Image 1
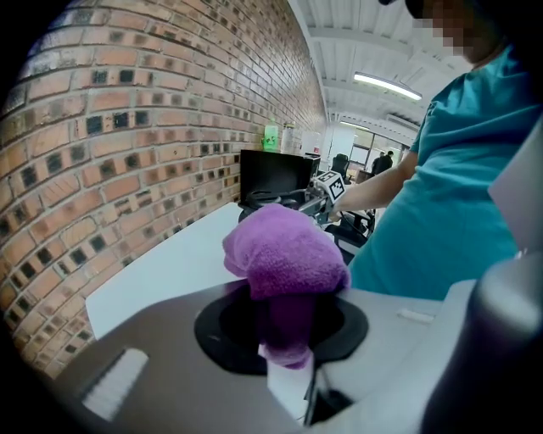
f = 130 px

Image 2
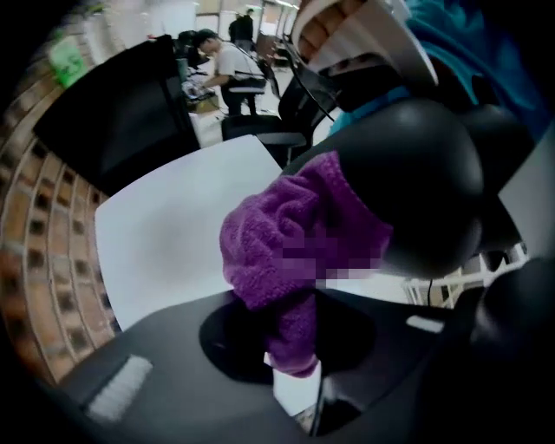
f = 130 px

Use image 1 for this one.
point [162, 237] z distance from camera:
40 cm
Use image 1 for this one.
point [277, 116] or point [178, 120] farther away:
point [277, 116]
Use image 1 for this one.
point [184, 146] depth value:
37 cm
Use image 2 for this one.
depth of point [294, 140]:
44 cm
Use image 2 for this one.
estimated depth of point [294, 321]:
8 cm
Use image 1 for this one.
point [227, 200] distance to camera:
71 cm
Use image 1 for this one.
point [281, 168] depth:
60 cm
